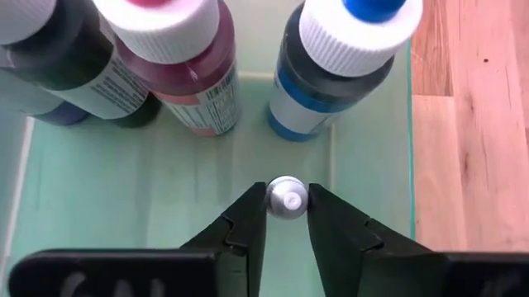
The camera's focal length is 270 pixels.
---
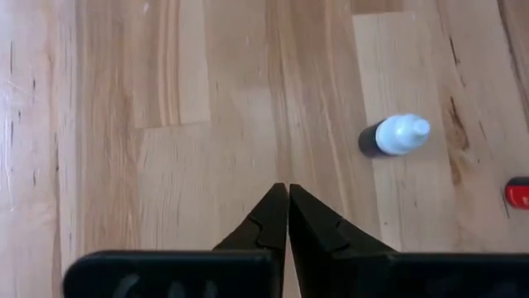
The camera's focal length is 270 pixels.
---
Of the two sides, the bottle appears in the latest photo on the right.
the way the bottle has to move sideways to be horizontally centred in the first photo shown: right.
